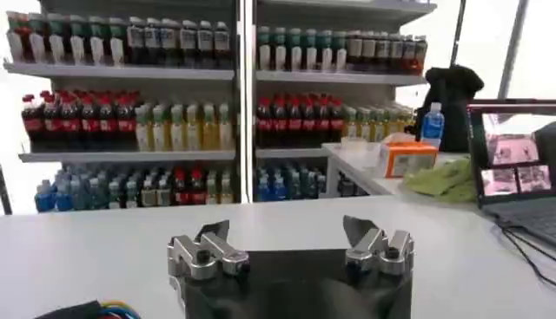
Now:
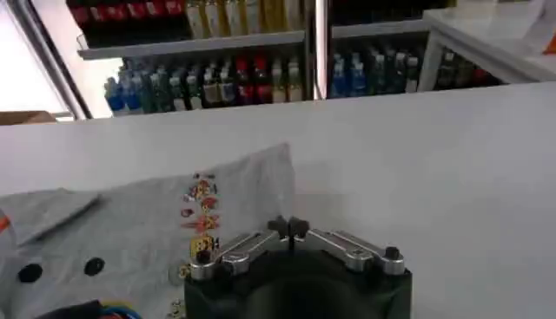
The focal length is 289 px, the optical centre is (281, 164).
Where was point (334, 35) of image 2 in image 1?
[258, 155]
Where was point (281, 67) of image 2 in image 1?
[215, 178]
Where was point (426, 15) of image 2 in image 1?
[323, 146]
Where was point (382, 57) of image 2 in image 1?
[298, 174]
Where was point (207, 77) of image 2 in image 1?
[146, 183]
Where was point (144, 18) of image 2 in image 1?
[95, 132]
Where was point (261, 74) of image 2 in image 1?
[196, 183]
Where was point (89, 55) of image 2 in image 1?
[30, 158]
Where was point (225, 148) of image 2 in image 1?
[156, 235]
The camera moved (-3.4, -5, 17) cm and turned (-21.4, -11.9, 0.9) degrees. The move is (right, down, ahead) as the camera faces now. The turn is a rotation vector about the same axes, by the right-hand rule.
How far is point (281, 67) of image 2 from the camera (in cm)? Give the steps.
Same point in image 1: (215, 178)
Lens distortion: small
With the camera's turn undone = (215, 178) rotated by (21.4, 11.9, -0.9) degrees = (274, 68)
Parallax in x = 274 - 281 = -7 px, too small to triangulate
Depth by eye ≈ 123.7 cm
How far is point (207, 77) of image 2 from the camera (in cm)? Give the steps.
Same point in image 1: (146, 183)
Lens distortion: small
With the camera's turn undone = (146, 183) rotated by (21.4, 11.9, -0.9) degrees = (209, 76)
Parallax in x = 209 - 207 = 2 px, too small to triangulate
Depth by eye ≈ 119.7 cm
